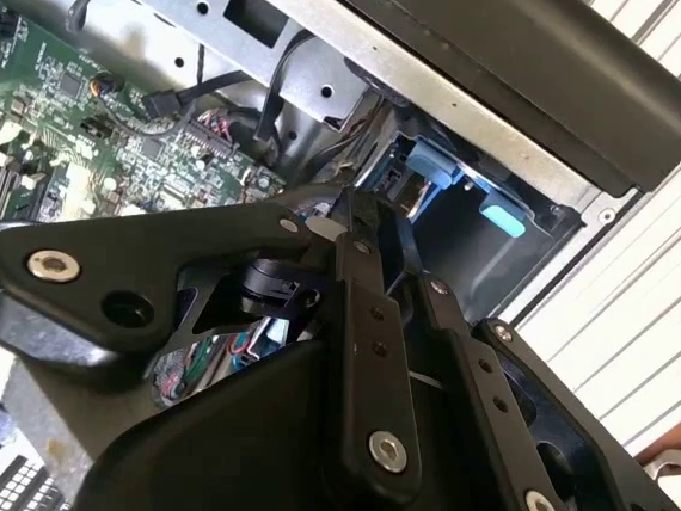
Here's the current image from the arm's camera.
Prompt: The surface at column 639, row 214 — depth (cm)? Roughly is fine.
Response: 32

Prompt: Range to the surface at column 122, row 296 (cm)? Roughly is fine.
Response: 7

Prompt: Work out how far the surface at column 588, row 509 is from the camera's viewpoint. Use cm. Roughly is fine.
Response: 8

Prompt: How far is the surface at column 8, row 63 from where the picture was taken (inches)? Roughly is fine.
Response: 11

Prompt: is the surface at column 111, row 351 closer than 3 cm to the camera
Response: no

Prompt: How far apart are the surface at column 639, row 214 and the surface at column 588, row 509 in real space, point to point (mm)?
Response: 299

